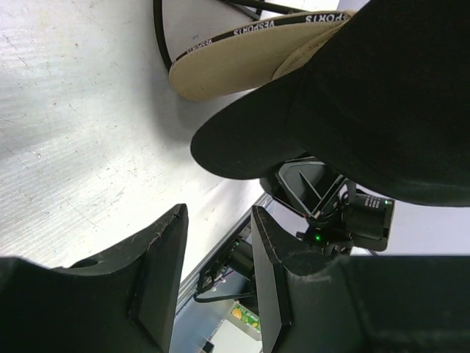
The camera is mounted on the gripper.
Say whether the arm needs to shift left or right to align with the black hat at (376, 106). Measured against the claw, the black hat at (376, 106) lies right.
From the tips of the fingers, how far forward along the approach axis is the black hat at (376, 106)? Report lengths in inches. The forward offset of the black hat at (376, 106) from the gripper's fingertips along the tool axis is 0.8 inches.
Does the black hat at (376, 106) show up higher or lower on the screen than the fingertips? In the picture, the black hat at (376, 106) appears higher than the fingertips.
